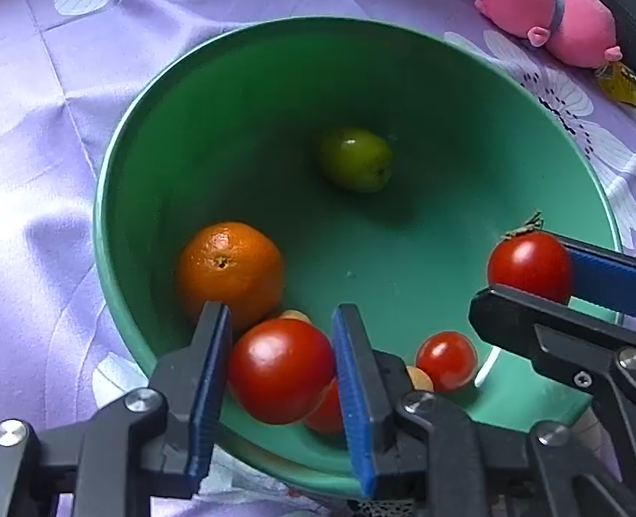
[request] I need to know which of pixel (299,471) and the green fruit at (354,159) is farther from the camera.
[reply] That's the green fruit at (354,159).
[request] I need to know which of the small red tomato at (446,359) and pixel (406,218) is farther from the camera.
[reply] That's pixel (406,218).
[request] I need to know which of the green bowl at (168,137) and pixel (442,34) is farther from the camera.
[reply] That's pixel (442,34).
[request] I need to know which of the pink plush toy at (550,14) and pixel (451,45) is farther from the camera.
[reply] That's the pink plush toy at (550,14).
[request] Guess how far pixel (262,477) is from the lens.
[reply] Its depth is about 14.6 centimeters.
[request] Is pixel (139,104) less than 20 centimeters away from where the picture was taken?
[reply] yep
